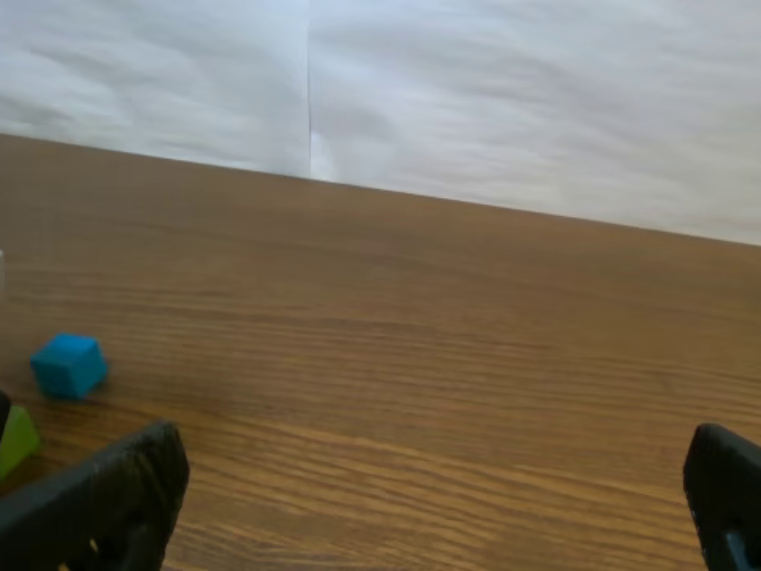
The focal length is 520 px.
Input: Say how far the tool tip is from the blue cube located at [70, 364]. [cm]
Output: It's 30.5 cm.
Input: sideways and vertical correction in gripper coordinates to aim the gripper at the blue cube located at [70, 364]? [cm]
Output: It's 22.3 cm left and 11.2 cm down.
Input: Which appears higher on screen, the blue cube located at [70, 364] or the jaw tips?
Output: In the shot, the blue cube located at [70, 364] appears higher than the jaw tips.
